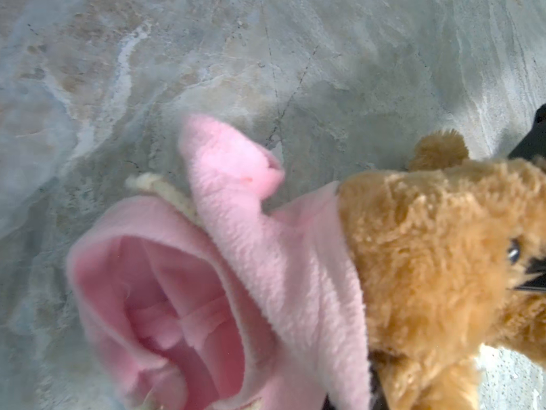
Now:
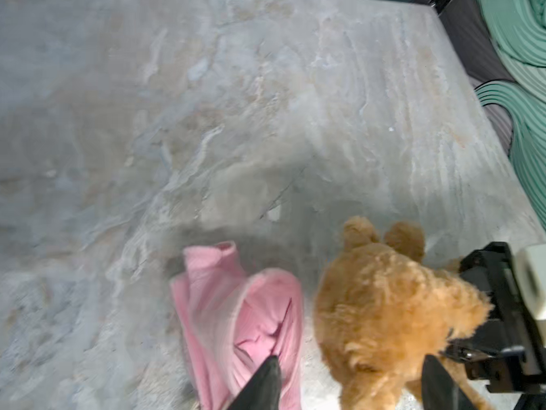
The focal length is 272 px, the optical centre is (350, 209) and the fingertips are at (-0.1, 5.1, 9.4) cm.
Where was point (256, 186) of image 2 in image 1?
[233, 119]
